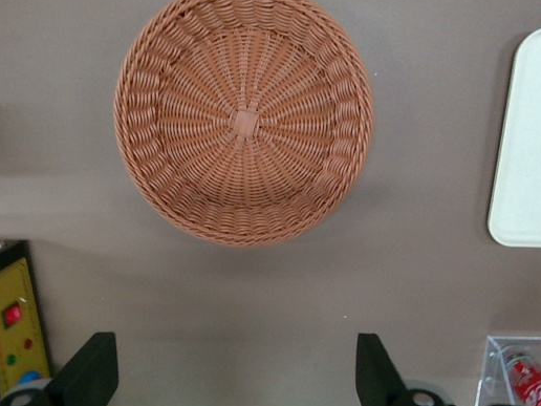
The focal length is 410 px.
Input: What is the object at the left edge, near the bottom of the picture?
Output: A yellow control box
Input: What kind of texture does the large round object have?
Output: A woven wicker texture
Input: From the viewpoint of this shot, is the spot at pixel x=325, y=263 under 33 centimeters away?
Output: no
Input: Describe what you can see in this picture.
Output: A round, empty wicker basket sits on a plain grey surface, with part of a white tray-like object at the right edge. A yellow box with a red switch is at the left edge, and a clear container holding a red item is in the lower right corner. Two black gripper fingers reach in from the bottom.
